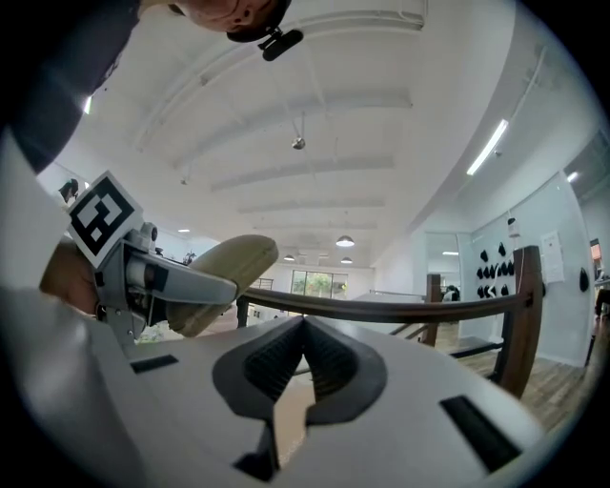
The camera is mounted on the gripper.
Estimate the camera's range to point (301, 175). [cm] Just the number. 365
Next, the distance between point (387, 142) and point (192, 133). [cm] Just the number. 427
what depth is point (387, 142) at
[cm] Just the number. 233
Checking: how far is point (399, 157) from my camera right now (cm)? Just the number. 241
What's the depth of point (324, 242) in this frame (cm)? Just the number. 719
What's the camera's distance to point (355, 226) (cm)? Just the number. 564
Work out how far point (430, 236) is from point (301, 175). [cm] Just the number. 364
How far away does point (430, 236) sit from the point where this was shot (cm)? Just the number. 285
